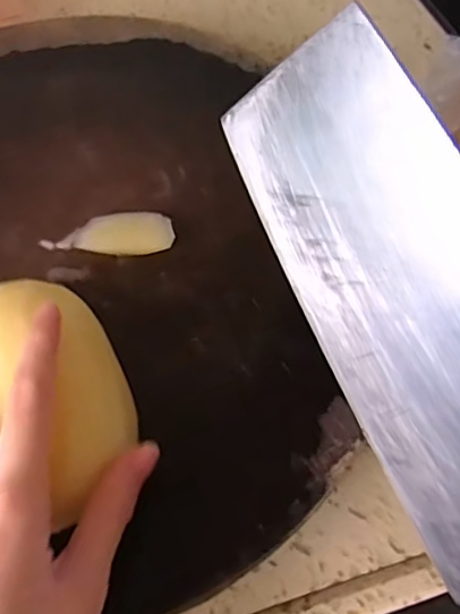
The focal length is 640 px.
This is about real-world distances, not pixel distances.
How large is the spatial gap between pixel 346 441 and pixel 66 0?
1.266 feet

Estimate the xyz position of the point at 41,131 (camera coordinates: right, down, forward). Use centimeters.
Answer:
(-10.6, -9.8, 34.5)

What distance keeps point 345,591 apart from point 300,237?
0.480 feet

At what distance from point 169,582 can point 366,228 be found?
14.7cm

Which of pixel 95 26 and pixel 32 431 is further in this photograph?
pixel 95 26

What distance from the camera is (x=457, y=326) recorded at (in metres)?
0.22

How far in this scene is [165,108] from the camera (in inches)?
13.78

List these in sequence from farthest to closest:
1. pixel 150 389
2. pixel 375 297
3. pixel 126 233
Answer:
pixel 126 233 > pixel 150 389 > pixel 375 297

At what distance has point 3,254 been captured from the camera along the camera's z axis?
1.004 feet

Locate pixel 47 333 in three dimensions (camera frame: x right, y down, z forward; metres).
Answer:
(-0.067, 0.010, 0.230)

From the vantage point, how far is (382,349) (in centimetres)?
24.4

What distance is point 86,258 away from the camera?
0.30 meters

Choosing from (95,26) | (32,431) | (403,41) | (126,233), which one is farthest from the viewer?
(403,41)

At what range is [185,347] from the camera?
282 millimetres

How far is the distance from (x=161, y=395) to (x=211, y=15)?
1.027 ft

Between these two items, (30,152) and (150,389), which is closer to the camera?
(150,389)

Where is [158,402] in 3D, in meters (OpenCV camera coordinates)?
(-0.030, 0.040, 0.269)

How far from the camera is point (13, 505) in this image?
19.8 cm

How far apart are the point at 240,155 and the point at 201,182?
0.234ft

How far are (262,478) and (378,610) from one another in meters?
0.07

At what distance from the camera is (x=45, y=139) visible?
1.123ft

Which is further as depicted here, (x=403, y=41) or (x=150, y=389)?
(x=403, y=41)

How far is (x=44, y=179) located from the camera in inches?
12.99
